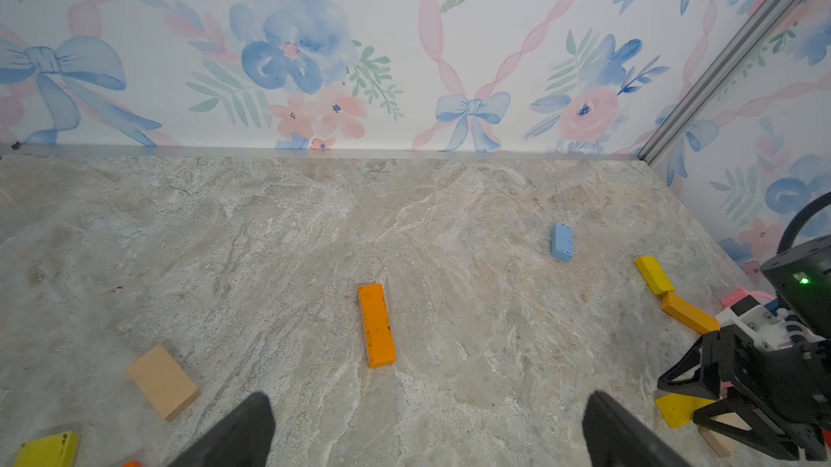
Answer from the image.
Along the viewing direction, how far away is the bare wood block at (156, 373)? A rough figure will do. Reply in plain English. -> The distance between the lens and the bare wood block at (156, 373) is 0.29 m.
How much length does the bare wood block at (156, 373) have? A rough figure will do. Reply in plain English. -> A ruler laid along the bare wood block at (156, 373) would read about 0.06 m.
